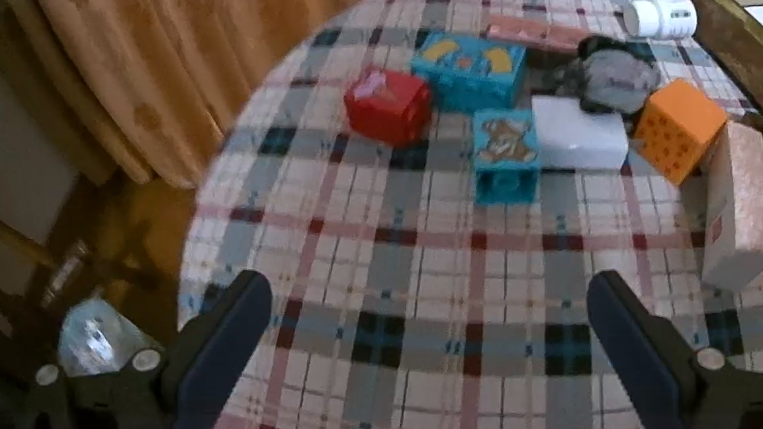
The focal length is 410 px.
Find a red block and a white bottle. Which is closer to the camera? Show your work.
Red block: pixel (389, 105), depth ≈ 21.6 cm
White bottle: pixel (657, 15), depth ≈ 26.1 cm
Depths: 21.6 < 26.1
Closer: red block
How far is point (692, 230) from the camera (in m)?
0.180
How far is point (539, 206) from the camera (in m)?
0.202
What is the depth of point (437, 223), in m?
0.201
